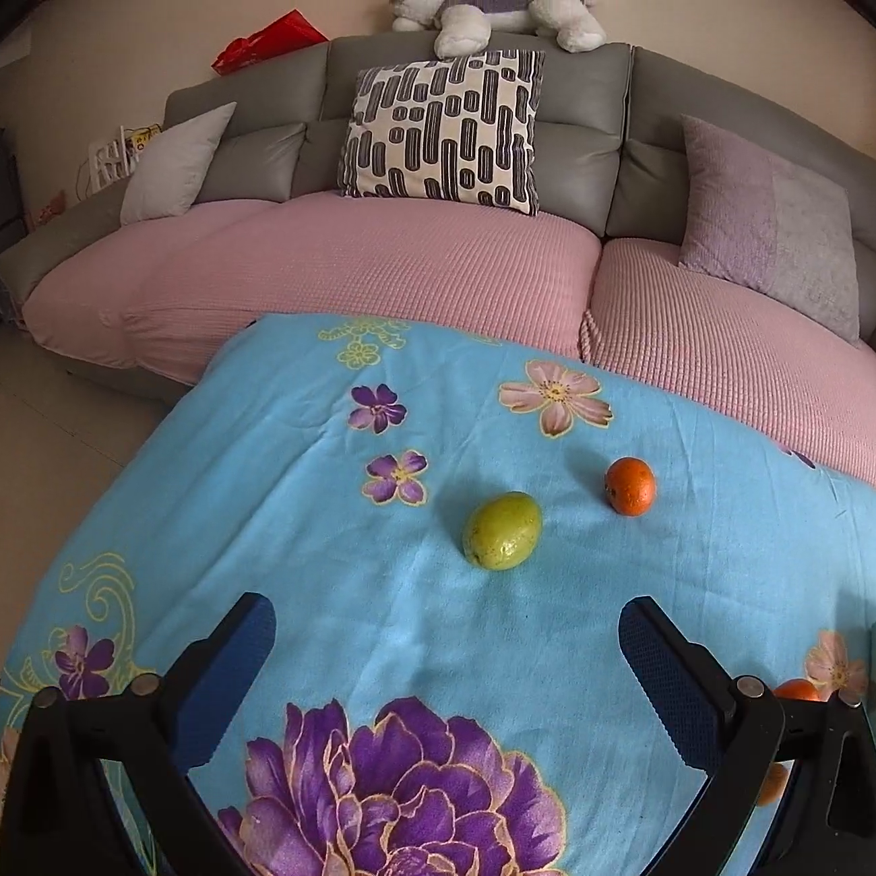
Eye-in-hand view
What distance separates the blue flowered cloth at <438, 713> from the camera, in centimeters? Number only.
17.3
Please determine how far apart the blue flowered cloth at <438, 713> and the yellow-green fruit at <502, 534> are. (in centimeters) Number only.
9.7
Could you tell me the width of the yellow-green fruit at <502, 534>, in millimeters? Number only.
48
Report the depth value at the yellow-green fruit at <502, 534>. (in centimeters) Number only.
21.2
